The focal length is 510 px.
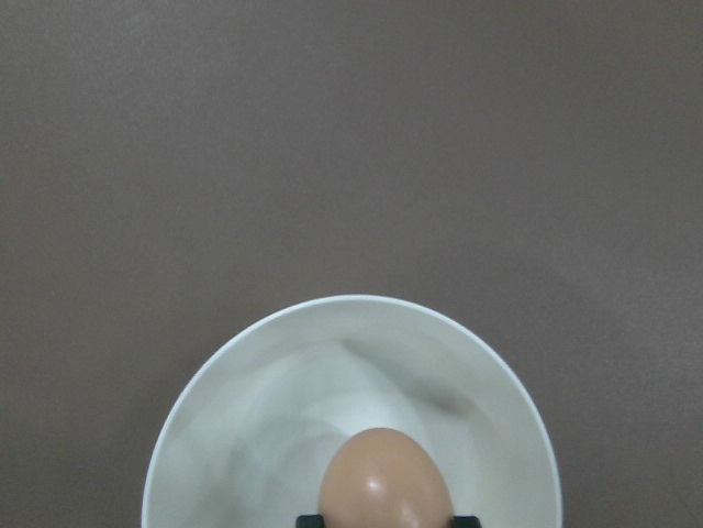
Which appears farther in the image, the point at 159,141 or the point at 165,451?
the point at 159,141

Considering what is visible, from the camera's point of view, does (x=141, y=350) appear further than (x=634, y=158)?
No

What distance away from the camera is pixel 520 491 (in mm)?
168

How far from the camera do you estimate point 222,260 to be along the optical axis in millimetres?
200

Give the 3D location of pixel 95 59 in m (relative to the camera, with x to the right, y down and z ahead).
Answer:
(-0.105, -0.085, 0.209)

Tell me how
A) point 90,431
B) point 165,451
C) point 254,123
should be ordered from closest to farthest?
1. point 165,451
2. point 90,431
3. point 254,123

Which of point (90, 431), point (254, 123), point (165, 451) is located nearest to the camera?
point (165, 451)

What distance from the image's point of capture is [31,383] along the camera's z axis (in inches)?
7.39

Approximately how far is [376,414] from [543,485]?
63 mm

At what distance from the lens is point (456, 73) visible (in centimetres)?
22.0

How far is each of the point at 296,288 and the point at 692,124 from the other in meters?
0.188

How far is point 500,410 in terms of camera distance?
0.172 metres

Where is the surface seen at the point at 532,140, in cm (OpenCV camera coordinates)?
(7.7, -5.4, 21.8)

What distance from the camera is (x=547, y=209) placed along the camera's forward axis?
21.4 centimetres

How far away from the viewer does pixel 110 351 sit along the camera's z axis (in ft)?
0.629

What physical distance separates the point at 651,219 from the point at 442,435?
5.01 inches

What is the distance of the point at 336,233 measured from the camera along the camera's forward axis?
8.08 inches

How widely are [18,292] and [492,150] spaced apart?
196 millimetres

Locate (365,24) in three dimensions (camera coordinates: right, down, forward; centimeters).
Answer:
(0.6, -10.4, 22.0)

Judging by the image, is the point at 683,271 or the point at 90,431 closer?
the point at 90,431

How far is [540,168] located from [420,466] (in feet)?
0.438

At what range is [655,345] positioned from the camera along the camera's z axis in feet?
0.682

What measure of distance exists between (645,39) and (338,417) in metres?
0.214
